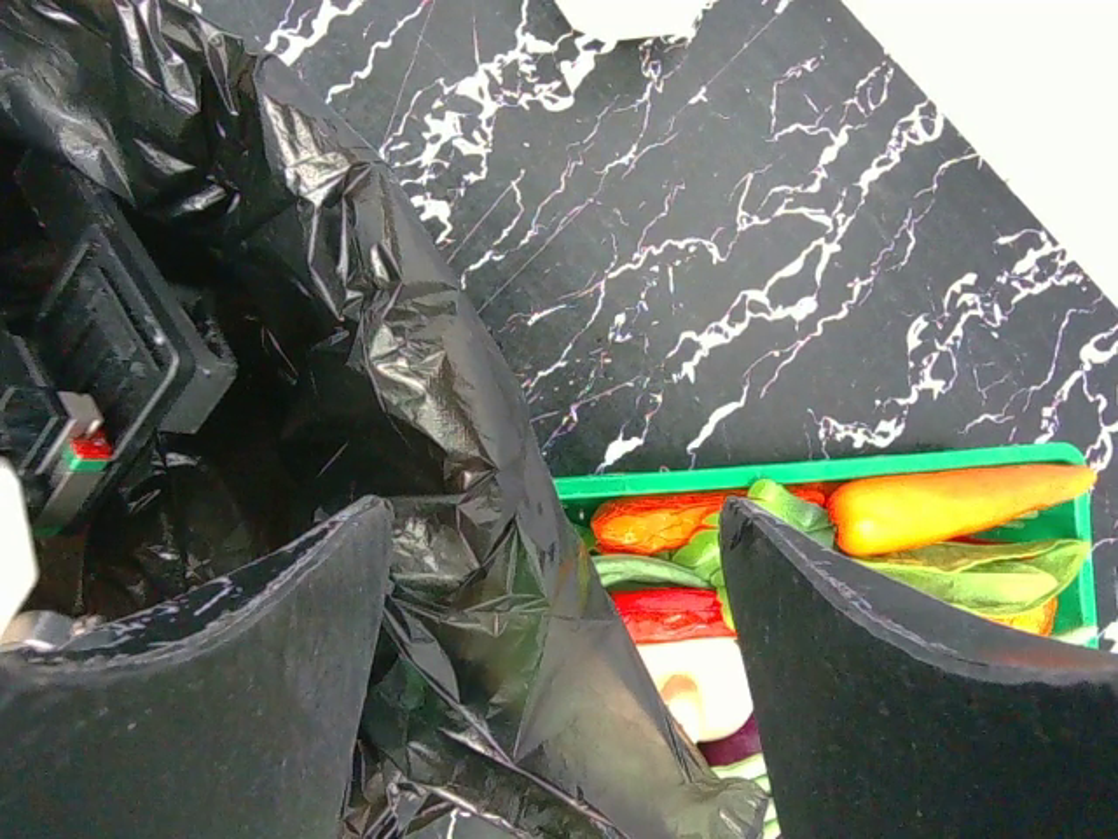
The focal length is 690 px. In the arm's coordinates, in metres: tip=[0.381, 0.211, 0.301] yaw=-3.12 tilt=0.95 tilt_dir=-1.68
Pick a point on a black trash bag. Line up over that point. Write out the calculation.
Black trash bag: at (514, 647)
Where the gripper would land: (485, 490)
Offset right in the picture ≈ -0.007 m (as if seen from straight overhead; perspective puts the point's pixel right of the landing spot)
Offset up in the picture ≈ -0.035 m
Picture right, in the arm's axes = (cos(yaw), sin(yaw)) = (cos(-3.12), sin(-3.12)) = (-1.000, -0.022)
Picture up, in the arm's axes = (-sin(yaw), cos(yaw)) = (0.022, -1.000)
Move = offset right × picture right + offset up × picture up = -0.007 × (-1.000, -0.022) + (-0.035) × (0.022, -1.000) = (0.006, 0.035) m
Goal = tip + move = (0.381, 0.211) + (0.006, 0.035) = (0.387, 0.246) m
Length of the move = √(0.006² + 0.035²) = 0.036 m
Already lined up (within 0.02 m)? 0.036 ≥ 0.02, so no
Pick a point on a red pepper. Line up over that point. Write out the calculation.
Red pepper: at (657, 616)
Where the gripper would land: (485, 490)
Offset right in the picture ≈ 0.095 m
Offset up in the picture ≈ -0.072 m
Picture right, in the arm's axes = (cos(yaw), sin(yaw)) = (cos(-3.12), sin(-3.12)) = (-1.000, -0.022)
Picture up, in the arm's axes = (-sin(yaw), cos(yaw)) = (0.022, -1.000)
Move = offset right × picture right + offset up × picture up = 0.095 × (-1.000, -0.022) + (-0.072) × (0.022, -1.000) = (-0.097, 0.070) m
Goal = tip + move = (0.381, 0.211) + (-0.097, 0.070) = (0.284, 0.281) m
Length of the move = √((-0.097)² + 0.070²) = 0.120 m
Already lined up (within 0.02 m)? 0.120 ≥ 0.02, so no
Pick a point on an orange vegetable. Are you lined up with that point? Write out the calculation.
Orange vegetable: at (886, 514)
Where the gripper would land: (485, 490)
Offset right in the picture ≈ 0.228 m
Offset up in the picture ≈ -0.016 m
Picture right, in the arm's axes = (cos(yaw), sin(yaw)) = (cos(-3.12), sin(-3.12)) = (-1.000, -0.022)
Picture up, in the arm's axes = (-sin(yaw), cos(yaw)) = (0.022, -1.000)
Move = offset right × picture right + offset up × picture up = 0.228 × (-1.000, -0.022) + (-0.016) × (0.022, -1.000) = (-0.228, 0.011) m
Goal = tip + move = (0.381, 0.211) + (-0.228, 0.011) = (0.153, 0.222) m
Length of the move = √((-0.228)² + 0.011²) = 0.228 m
Lined up (within 0.02 m)? 0.228 ≥ 0.02, so no
